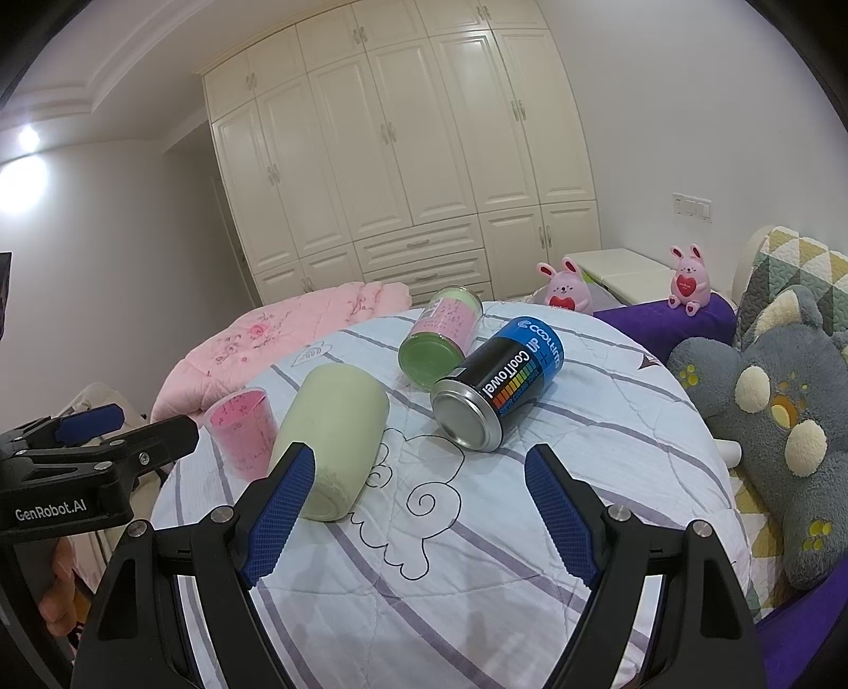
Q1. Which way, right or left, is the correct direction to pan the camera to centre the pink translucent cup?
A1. Left.

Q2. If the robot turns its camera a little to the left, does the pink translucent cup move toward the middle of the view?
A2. Yes.

